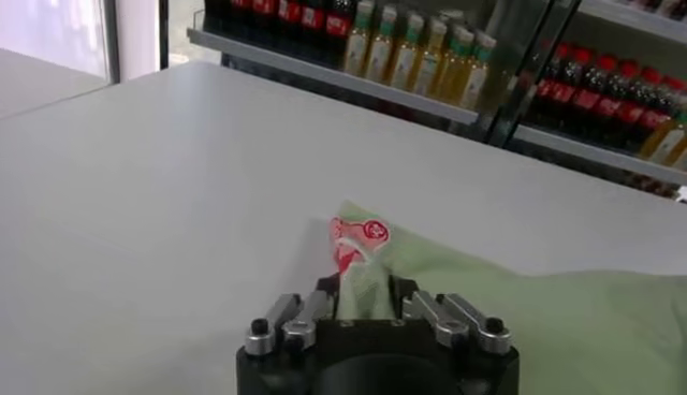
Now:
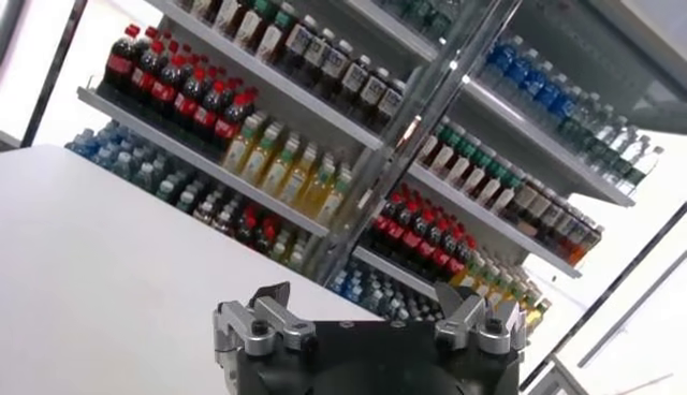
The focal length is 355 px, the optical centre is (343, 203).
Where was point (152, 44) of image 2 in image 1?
out of view
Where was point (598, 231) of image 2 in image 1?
out of view
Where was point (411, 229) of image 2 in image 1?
[585, 86]
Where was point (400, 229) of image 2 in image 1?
[570, 89]
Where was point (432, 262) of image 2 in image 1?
[617, 122]
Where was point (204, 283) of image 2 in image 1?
[411, 164]
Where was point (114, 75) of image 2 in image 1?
[213, 3]
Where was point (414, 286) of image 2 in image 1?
[592, 157]
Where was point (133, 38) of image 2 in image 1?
out of view
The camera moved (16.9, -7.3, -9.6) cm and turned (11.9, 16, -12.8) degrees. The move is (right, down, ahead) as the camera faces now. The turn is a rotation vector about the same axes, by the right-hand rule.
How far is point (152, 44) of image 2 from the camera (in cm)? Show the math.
In image 1: out of view, so can't triangulate
Depth ≈ 109.7 cm
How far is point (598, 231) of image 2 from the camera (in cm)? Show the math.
In image 1: out of view, so can't triangulate
Depth ≈ 138.9 cm
